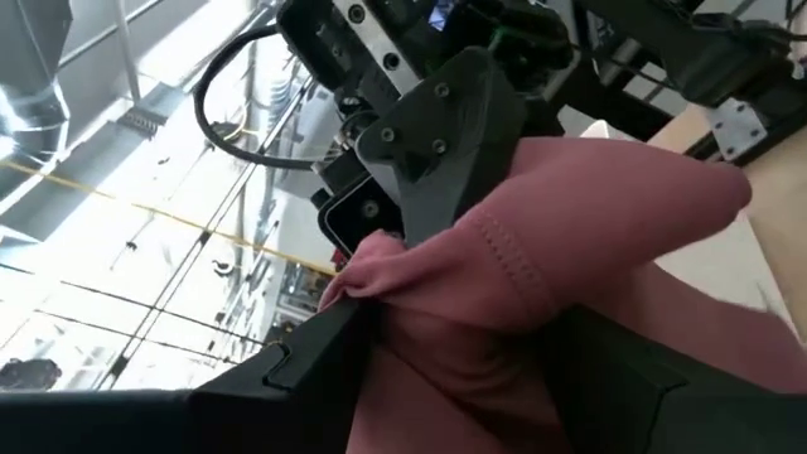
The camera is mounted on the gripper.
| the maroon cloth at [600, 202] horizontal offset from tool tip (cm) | right by 3.0 |
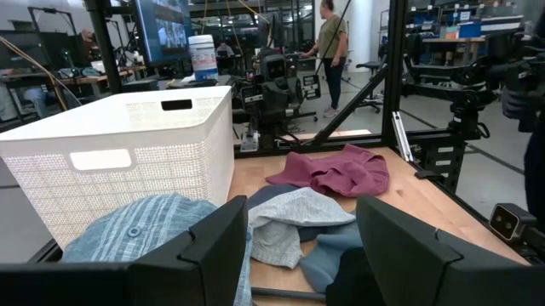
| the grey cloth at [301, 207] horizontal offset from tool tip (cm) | right by 3.4 |
